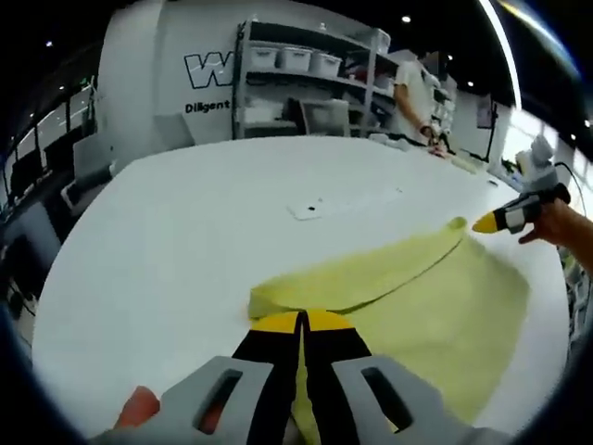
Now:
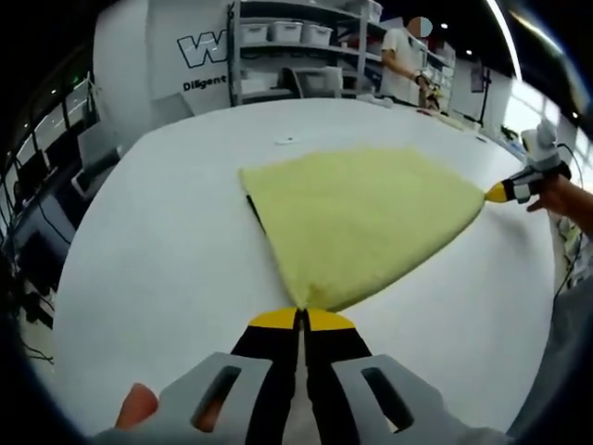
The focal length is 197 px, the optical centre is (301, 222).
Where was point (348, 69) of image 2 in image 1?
[354, 102]
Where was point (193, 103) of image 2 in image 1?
[193, 127]
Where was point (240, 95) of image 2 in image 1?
[242, 123]
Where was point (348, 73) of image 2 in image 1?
[354, 107]
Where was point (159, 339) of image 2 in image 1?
out of view
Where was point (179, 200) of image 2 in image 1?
[149, 322]
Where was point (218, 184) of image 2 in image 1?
[205, 304]
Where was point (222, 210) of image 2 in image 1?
hidden
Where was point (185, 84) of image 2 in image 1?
[188, 106]
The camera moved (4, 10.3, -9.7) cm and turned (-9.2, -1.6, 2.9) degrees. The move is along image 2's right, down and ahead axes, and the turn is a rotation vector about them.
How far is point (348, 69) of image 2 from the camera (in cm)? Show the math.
Same point in image 1: (354, 102)
Lens distortion: too large to triangulate
Depth by eye: about 224.6 cm
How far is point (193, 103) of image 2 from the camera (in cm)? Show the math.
Same point in image 1: (193, 127)
Lens distortion: too large to triangulate
Depth by eye: about 174.2 cm
